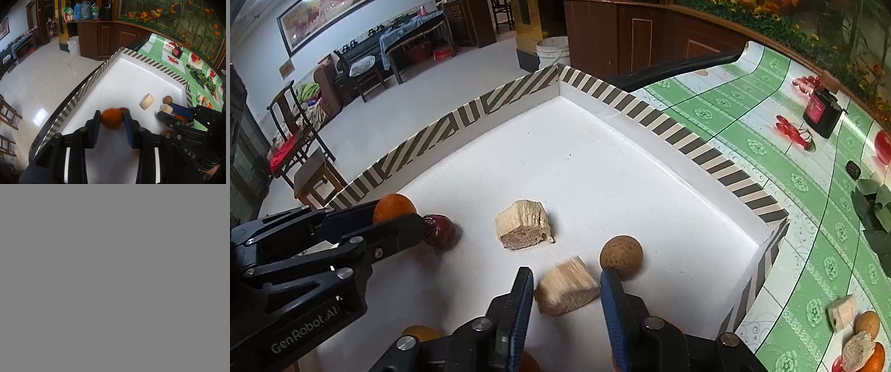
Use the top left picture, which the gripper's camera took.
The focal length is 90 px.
The blurred orange at pixel (111, 118) lies at a distance from pixel (142, 101) of about 80 mm.
Of pixel (131, 99) and the blurred orange at pixel (111, 118), the one farther from the camera is pixel (131, 99).
Of the pair the white tray at pixel (127, 73) and pixel (117, 44), the one farther out is pixel (117, 44).
Seen from the camera, of pixel (53, 28) and pixel (142, 101) the further one is pixel (53, 28).
Between pixel (82, 117) and pixel (103, 154), the one that comes first in depth is pixel (103, 154).
Pixel (44, 67) appears at a camera distance of 1364 mm.
Measured point to point, pixel (131, 99) and the white tray at pixel (127, 73) are 70 mm apart.
